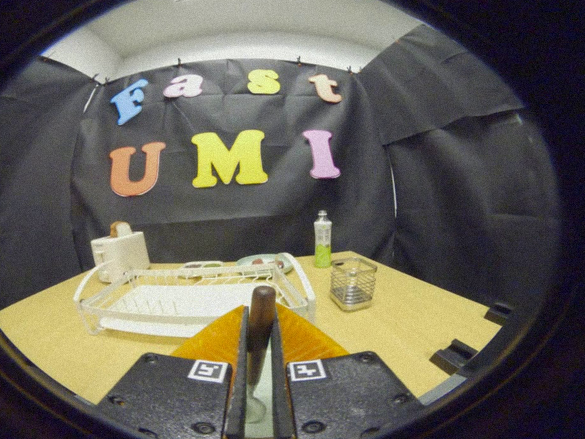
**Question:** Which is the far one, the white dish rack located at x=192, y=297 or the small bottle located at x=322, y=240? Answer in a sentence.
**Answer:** Given the white dish rack located at x=192, y=297 and the small bottle located at x=322, y=240, the farther one from the lens is the small bottle.

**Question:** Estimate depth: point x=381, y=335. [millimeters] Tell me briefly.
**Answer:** Point x=381, y=335 appears at a camera distance of 253 mm.

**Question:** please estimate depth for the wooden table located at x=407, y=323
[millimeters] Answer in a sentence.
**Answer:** The wooden table located at x=407, y=323 is at a depth of 276 mm.

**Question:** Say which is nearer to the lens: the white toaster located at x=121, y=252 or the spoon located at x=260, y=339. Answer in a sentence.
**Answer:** Between the white toaster located at x=121, y=252 and the spoon located at x=260, y=339, the one more in the foreground is the spoon.

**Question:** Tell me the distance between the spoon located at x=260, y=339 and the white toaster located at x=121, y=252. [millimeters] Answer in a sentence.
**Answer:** The Euclidean distance from the spoon located at x=260, y=339 to the white toaster located at x=121, y=252 measures 587 mm.

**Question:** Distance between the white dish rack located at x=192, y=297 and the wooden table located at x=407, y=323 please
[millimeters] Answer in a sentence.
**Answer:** The distance separating the white dish rack located at x=192, y=297 and the wooden table located at x=407, y=323 is roughly 451 mm.

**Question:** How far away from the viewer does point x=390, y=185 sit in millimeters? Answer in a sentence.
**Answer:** Relative to the camera, point x=390, y=185 sits at a depth of 1051 mm.

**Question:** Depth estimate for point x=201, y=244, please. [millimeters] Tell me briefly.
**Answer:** The distance from the camera to point x=201, y=244 is 816 mm.

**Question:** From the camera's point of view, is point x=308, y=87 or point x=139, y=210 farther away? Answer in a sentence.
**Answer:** Measured from the camera, the farther of point x=139, y=210 and point x=308, y=87 is point x=308, y=87.

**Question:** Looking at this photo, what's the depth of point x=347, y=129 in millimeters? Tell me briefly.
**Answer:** In camera coordinates, point x=347, y=129 has a depth of 998 mm.

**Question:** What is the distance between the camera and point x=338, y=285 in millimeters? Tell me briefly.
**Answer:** From the lens, point x=338, y=285 is about 405 mm away.

